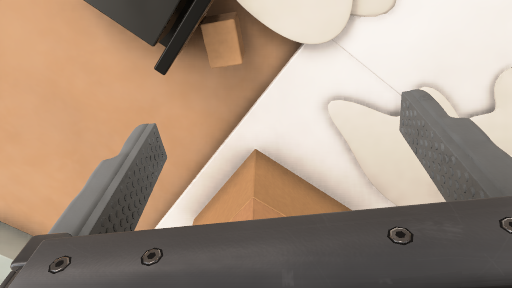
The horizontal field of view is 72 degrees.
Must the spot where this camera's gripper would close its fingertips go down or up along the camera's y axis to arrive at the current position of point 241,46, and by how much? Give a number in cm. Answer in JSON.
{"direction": "up", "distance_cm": 9.3}

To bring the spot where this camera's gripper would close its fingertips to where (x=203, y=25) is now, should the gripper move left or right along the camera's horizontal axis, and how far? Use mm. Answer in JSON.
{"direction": "left", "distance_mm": 60}

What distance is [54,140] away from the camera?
0.456 metres

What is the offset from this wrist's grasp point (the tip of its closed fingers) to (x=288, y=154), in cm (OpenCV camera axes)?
(3.1, 2.1, 27.4)

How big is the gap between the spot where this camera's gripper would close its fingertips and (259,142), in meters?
0.267

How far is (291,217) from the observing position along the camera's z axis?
0.253 ft

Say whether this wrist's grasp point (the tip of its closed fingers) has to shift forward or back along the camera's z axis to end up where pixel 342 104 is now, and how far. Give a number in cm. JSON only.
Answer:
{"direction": "forward", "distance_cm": 22.7}

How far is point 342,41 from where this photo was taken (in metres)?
0.363

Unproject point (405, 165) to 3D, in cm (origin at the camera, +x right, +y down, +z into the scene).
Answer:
(18.1, 2.6, 42.5)

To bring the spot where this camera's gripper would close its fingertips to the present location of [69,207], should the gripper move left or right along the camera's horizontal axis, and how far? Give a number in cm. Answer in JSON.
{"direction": "left", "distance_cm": 7.1}

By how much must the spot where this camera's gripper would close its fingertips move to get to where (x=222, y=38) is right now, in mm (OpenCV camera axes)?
(-42, -95, 180)

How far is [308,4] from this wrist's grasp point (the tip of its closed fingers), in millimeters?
216

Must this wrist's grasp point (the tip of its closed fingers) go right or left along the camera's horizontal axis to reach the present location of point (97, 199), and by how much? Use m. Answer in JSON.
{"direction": "left", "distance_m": 0.062}

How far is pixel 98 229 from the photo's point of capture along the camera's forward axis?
108 mm

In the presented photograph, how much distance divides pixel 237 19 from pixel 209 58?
0.163ft

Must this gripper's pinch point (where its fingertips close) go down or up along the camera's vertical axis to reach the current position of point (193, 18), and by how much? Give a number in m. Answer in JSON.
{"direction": "up", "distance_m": 0.097}

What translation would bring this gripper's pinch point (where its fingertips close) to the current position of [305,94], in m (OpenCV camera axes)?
(0.046, -0.048, 0.233)

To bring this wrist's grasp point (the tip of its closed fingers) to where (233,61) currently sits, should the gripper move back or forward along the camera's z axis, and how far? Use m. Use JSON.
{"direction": "forward", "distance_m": 0.191}

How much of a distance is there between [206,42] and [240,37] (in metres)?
0.039

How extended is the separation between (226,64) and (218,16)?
0.165 feet
